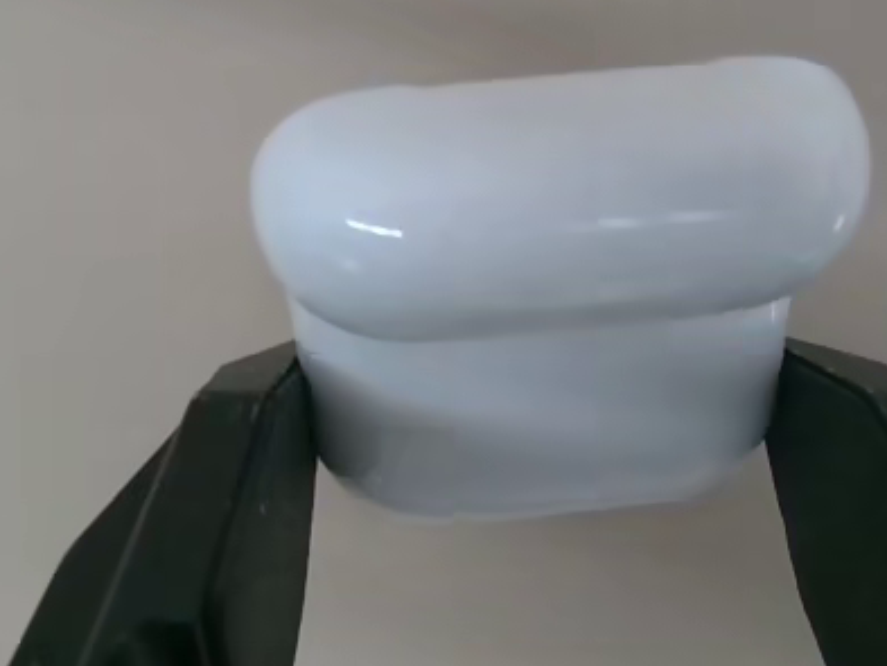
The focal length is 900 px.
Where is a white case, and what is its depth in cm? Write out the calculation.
Pixel: (554, 285)
Edge pixels: (292, 316), (823, 270)
Apparent size = √((823 − 292)² + (316 − 270)²) = 533 px
True size ≈ 4.6 cm
Distance from the camera = focal length × true size / apparent size = 900 × 4.6 / 533 = 7.8 cm
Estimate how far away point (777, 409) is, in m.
0.089
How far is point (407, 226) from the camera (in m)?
0.070
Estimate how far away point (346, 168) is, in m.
0.071
